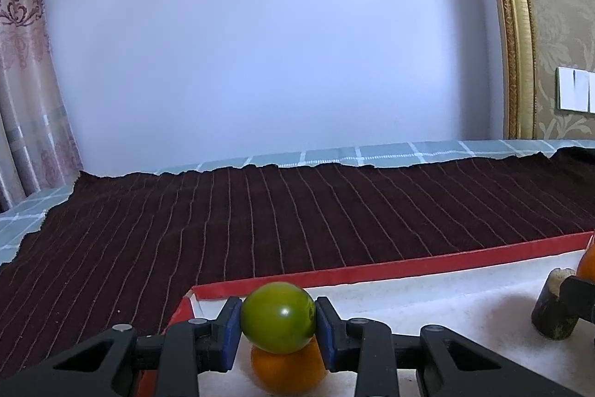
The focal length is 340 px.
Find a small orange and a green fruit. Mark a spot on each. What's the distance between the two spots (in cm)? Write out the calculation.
Small orange: pixel (292, 374), depth: about 16.1 cm
Green fruit: pixel (276, 315), depth: about 13.1 cm
Gap in the image plane: about 4.1 cm
Depth gap = 16.1 - 13.1 = 3.0 cm
Distance = sqrt(gap in the image plane^2 + depth gap^2) = sqrt(4.1^2 + 3.0^2) = 5.1 cm
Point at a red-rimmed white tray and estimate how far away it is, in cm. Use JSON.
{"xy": [481, 294], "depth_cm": 20.7}
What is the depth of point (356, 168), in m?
0.450
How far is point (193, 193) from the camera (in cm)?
45.9
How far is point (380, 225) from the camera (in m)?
0.318
